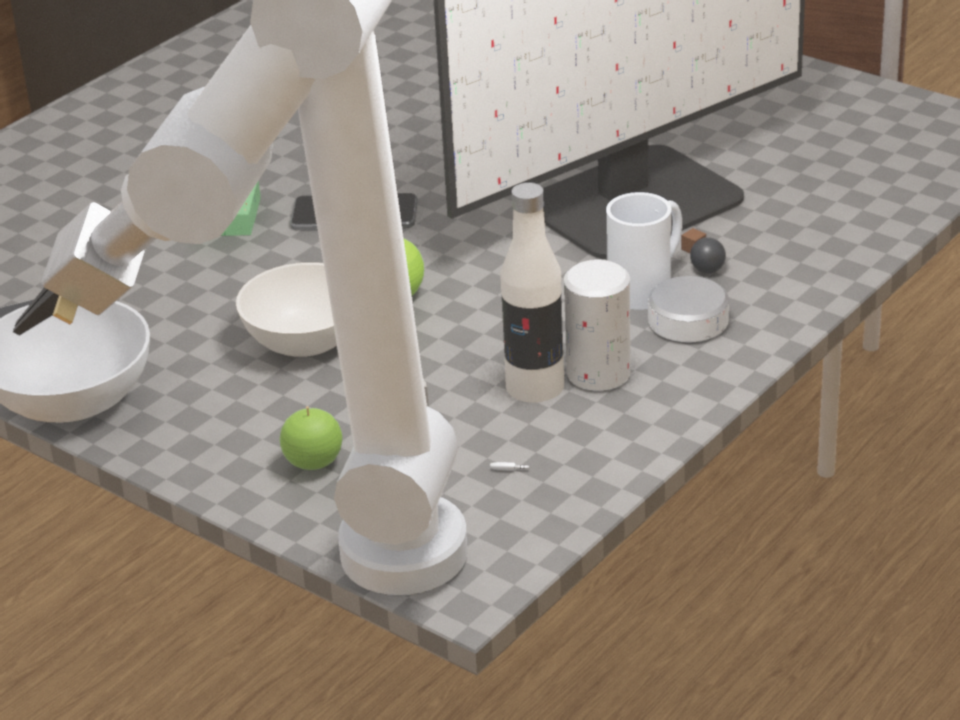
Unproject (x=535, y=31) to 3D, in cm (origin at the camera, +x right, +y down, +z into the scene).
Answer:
(5.9, -35.0, 230.5)

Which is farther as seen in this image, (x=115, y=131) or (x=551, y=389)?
(x=115, y=131)

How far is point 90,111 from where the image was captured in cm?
277.5

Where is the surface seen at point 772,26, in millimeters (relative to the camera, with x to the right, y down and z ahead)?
(341, -388, 2521)

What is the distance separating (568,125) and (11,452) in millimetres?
1642

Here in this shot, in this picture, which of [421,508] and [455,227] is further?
[455,227]

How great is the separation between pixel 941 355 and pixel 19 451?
1.613 metres

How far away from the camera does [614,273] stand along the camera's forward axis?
217.0 centimetres

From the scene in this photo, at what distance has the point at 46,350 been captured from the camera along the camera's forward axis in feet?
7.495

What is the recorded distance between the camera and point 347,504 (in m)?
1.926

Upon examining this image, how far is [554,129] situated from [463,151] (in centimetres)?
12.3

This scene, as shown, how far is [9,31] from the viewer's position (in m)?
4.105

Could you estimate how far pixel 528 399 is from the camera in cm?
220.2

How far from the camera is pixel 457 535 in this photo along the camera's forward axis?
1.977 metres

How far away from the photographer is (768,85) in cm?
256.3

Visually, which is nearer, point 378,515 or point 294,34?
point 294,34

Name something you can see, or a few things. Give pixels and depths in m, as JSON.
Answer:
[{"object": "bottle", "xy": [531, 304], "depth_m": 2.136}, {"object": "monitor", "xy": [599, 98], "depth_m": 2.406}]

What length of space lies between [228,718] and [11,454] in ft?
2.604
